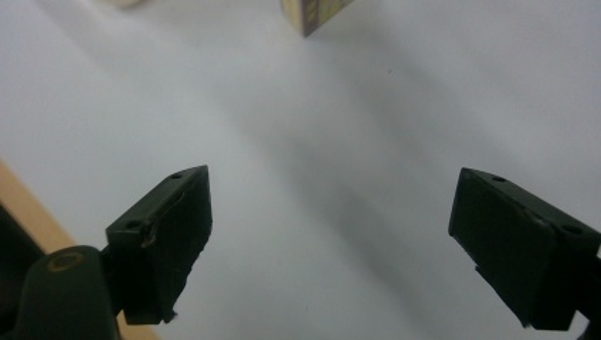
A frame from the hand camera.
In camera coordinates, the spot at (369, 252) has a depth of 182 millimeters.
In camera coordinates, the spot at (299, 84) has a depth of 186 millimeters.
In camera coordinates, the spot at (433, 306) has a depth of 180 millimeters.
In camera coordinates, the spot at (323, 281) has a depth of 183 millimeters.
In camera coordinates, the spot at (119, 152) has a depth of 192 millimeters.
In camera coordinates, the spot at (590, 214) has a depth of 176 millimeters.
